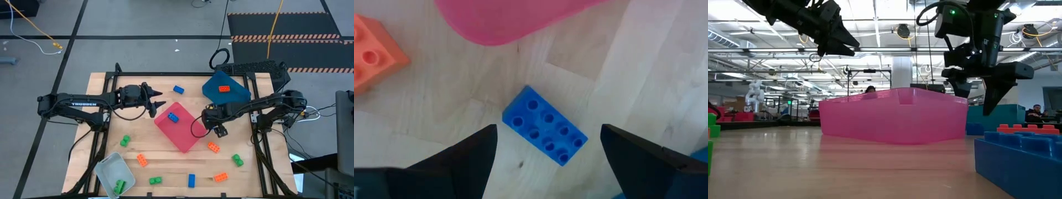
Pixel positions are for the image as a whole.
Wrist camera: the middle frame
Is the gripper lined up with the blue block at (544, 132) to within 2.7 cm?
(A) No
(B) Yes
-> B
